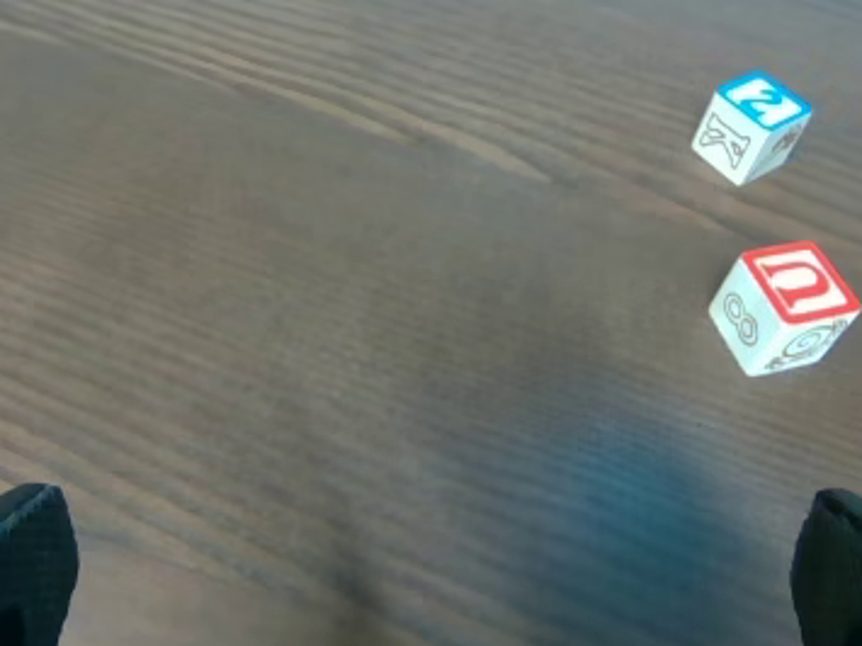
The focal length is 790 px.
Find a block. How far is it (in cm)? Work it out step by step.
Position in the image: (787, 302)
Opposite edges: (729, 346), (833, 268)
Apparent size = √((833 − 729)² + (346 − 268)²) = 130 px
Real size ≈ 4.2 cm
Depth = focal length × real size ÷ apparent size = 790 × 4.2 ÷ 130 = 25.5 cm
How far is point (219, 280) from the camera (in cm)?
26.8
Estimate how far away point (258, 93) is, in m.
0.334
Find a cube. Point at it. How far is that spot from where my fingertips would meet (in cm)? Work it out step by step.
Where the fingertips would meet: at (419, 530), depth ≈ 9.5 cm
Cube: at (758, 115), depth ≈ 30.7 cm
Ahead = object depth − fingertip depth = 30.7 − 9.5 = 21.2 cm
Right of the fingertips ≈ 13.0 cm
Down from the fingertips ≈ -8.7 cm
Straight-line distance = √(ahead² + right² + down²) = √(21.2² + 13.0² + (-8.7)²) = 26.3 cm
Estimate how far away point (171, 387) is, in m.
0.240
